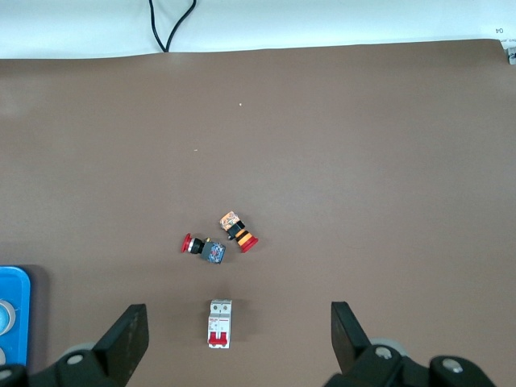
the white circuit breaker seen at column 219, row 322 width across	37 millimetres
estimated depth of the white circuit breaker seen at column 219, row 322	528 millimetres
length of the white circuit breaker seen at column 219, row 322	80 millimetres
